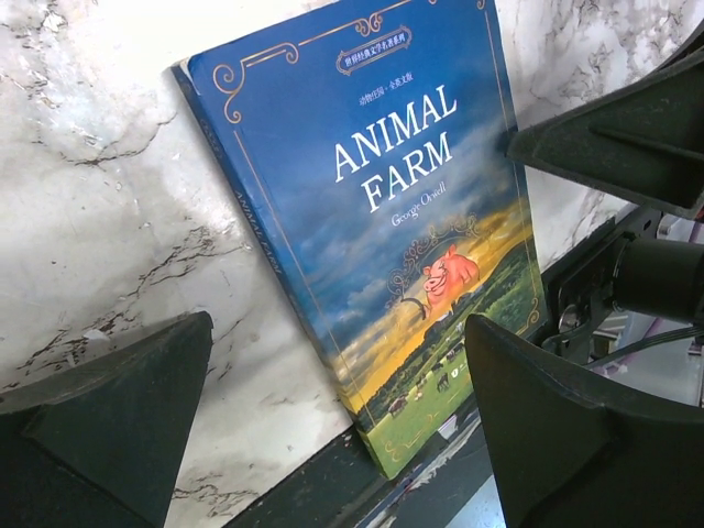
Q1. Can you tell how far the spot at pixel (x=288, y=309) is from the camera?
A1. About 17.4 centimetres from the camera.

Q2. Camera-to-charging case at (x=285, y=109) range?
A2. I can't tell, because I don't see any charging case.

Q3. Tell me the distance between the book at (x=374, y=220) and the spot at pixel (x=661, y=416).
A3. I get 13.0 centimetres.

